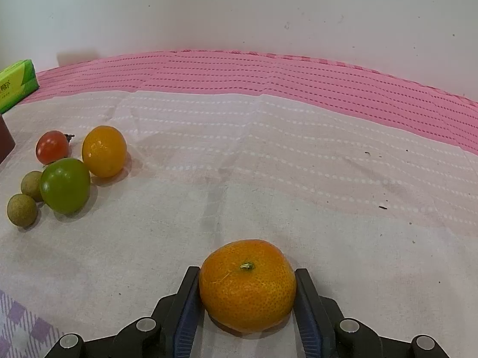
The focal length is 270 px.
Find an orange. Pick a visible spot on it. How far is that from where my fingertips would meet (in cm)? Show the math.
Where the fingertips would meet: pixel (247, 279), depth: about 12.9 cm
Orange: pixel (246, 279), depth: about 9.7 cm
Forward = object depth - fingertip depth = 9.7 - 12.9 = -3.2 cm
Right of the fingertips: about -0.1 cm
Down from the fingertips: about -0.9 cm
Straight-line distance = sqrt(forward^2 + right^2 + down^2) = sqrt((-3.2)^2 + (-0.1)^2 + (-0.9)^2) = 3.3 cm
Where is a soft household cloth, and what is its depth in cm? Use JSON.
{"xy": [420, 211], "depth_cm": 15.8}
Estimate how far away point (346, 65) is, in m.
0.319
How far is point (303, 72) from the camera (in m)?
0.298
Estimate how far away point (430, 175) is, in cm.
18.3
